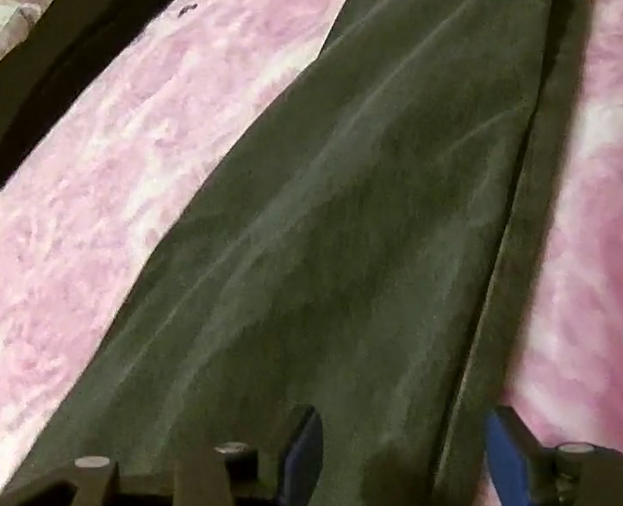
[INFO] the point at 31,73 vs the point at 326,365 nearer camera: the point at 326,365
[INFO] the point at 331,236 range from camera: 0.24 m
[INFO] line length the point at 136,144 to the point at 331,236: 0.28 m
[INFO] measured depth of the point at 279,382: 0.21 m
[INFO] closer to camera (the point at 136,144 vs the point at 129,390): the point at 129,390
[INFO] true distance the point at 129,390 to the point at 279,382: 0.08 m
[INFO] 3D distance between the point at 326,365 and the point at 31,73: 0.59 m
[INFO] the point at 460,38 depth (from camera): 0.29 m
